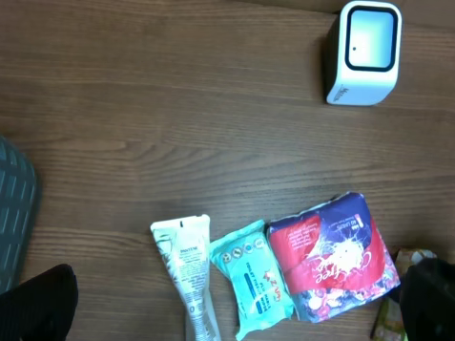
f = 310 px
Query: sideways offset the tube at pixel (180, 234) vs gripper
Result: 64 mm left.
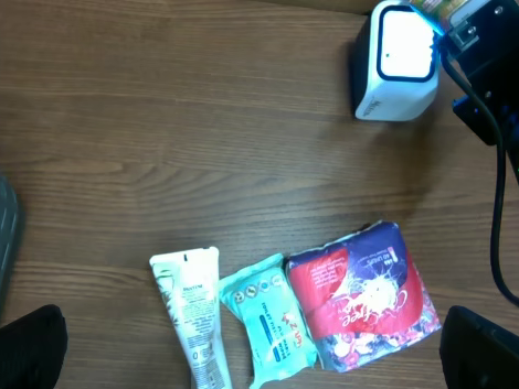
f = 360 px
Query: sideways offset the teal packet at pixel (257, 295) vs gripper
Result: 10 mm right.
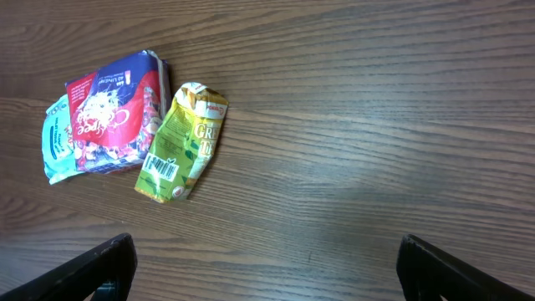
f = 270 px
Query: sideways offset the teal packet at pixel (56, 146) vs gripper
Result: 281 mm left.
